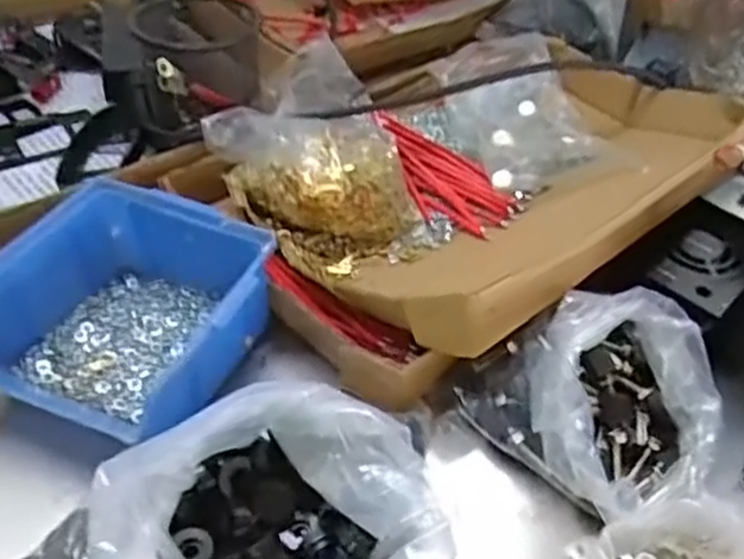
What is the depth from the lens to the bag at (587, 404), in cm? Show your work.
Edges: (457, 404), (721, 404)
Physical size across the view ≈ 13.3 cm
Size in the image = 721 - 457 = 264 px
Focal length ≈ 780 px
Depth = focal length * physical size / size in the image = 780 * 13.3 / 264 = 39.3 cm
